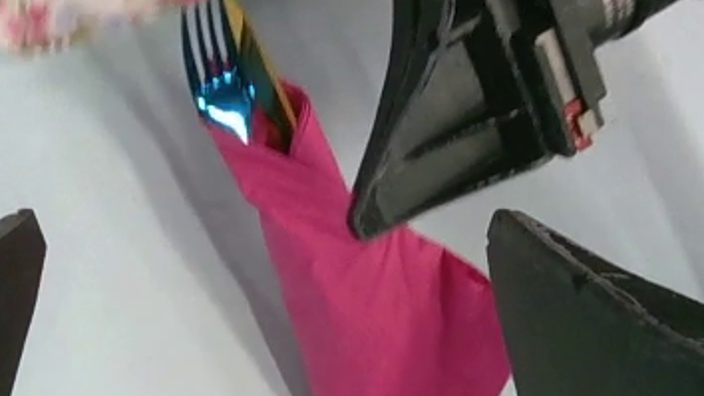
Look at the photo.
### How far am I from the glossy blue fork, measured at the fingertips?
I'd put it at 157 millimetres.

